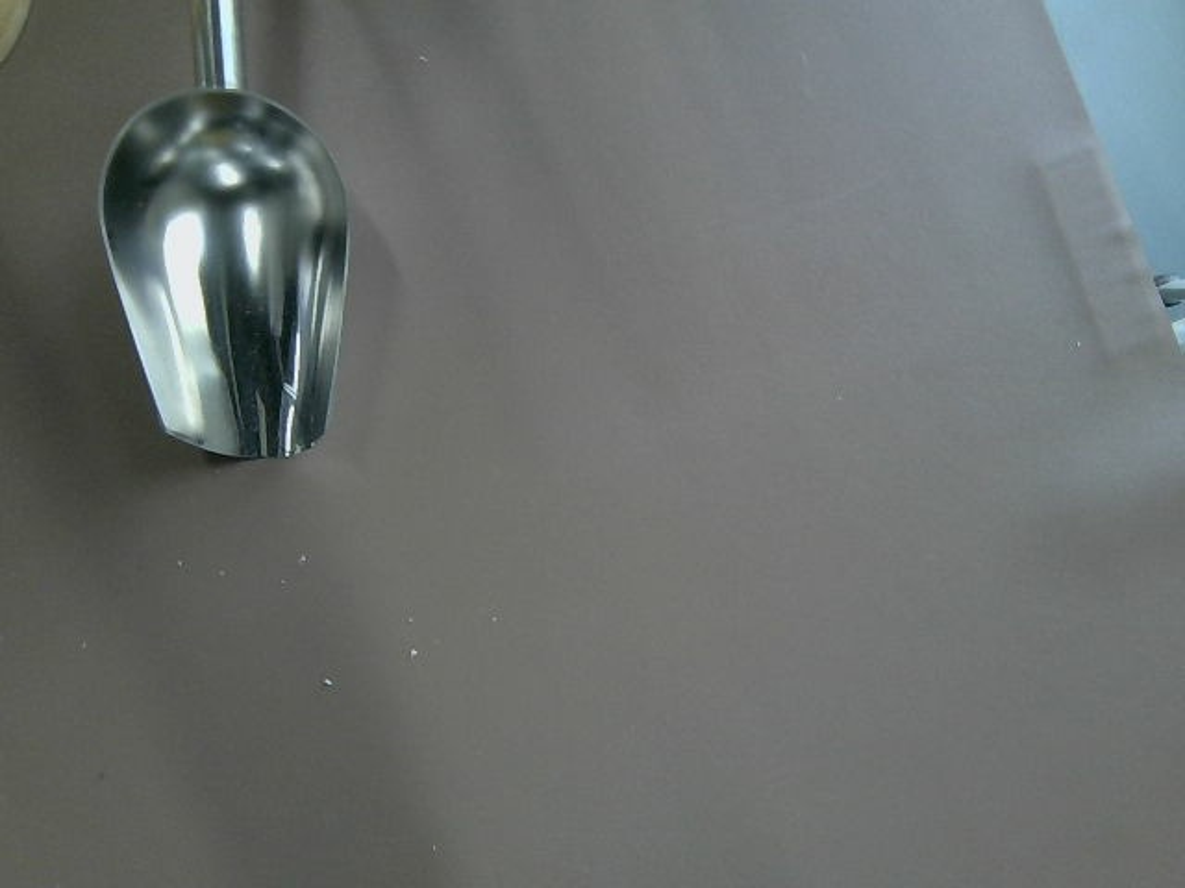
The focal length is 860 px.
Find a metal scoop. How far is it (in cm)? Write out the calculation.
Pixel: (224, 195)
Opposite edges: (102, 228), (347, 228)
Apparent span = 347 - 102 = 245 px
True span ≈ 9.5 cm
Depth = focal length · true span / apparent span = 860 · 9.5 / 245 = 33.3 cm
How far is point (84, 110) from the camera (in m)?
0.375
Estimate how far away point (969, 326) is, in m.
0.390
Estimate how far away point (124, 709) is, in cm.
37.4
